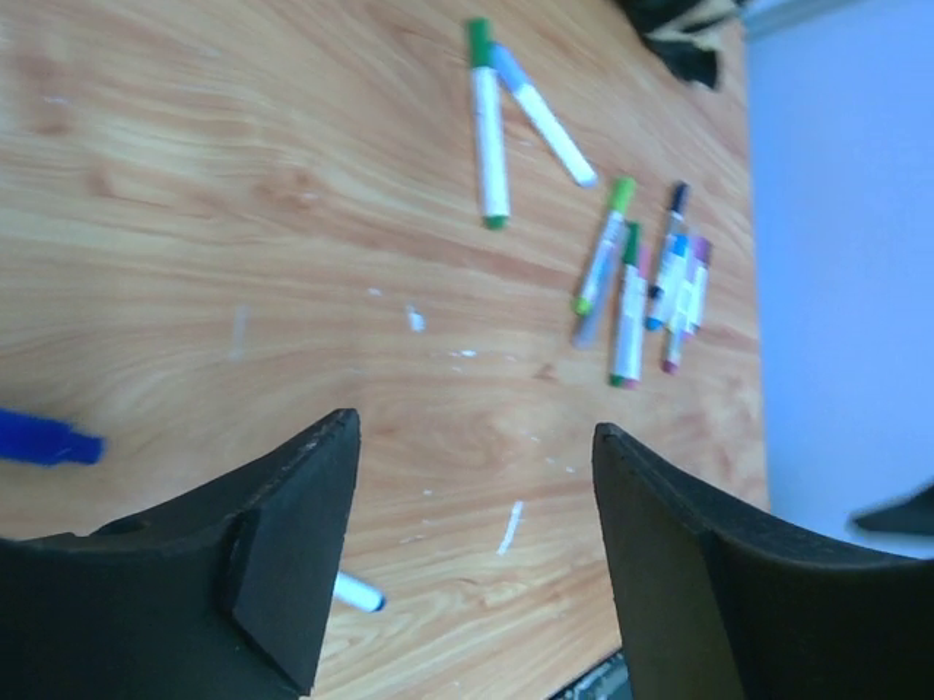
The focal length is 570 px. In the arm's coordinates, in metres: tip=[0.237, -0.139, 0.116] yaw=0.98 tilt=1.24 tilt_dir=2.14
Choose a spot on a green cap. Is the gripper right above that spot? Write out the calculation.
Green cap: pixel (477, 28)
Going straight down, the gripper lands at: (260, 430)
Error right in the image ≈ 0.104 m
Error up in the image ≈ 0.238 m
Image right, in the arm's axes = (cos(yaw), sin(yaw)) = (cos(0.98), sin(0.98)) = (0.557, 0.830)
Image up, in the arm's axes = (-sin(yaw), cos(yaw)) = (-0.830, 0.557)
Move = error right × image right + error up × image up = 0.104 × (0.557, 0.830) + 0.238 × (-0.830, 0.557) = (-0.140, 0.219) m
New position = tip + move = (0.237, -0.139) + (-0.140, 0.219) = (0.097, 0.080) m
Distance to move = √((-0.140)² + 0.219²) = 0.260 m
Lined up (within 0.02 m)? 0.260 ≥ 0.02, so no
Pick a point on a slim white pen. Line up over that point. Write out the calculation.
Slim white pen: pixel (504, 61)
Going straight down, the gripper lands at: (260, 430)
Error right in the image ≈ 0.127 m
Error up in the image ≈ 0.229 m
Image right, in the arm's axes = (cos(yaw), sin(yaw)) = (cos(0.98), sin(0.98)) = (0.557, 0.830)
Image up, in the arm's axes = (-sin(yaw), cos(yaw)) = (-0.830, 0.557)
Move = error right × image right + error up × image up = 0.127 × (0.557, 0.830) + 0.229 × (-0.830, 0.557) = (-0.119, 0.233) m
New position = tip + move = (0.237, -0.139) + (-0.119, 0.233) = (0.118, 0.094) m
Distance to move = √((-0.119)² + 0.233²) = 0.262 m
Lined up to begin with (within 0.02 m)? 0.262 ≥ 0.02, so no
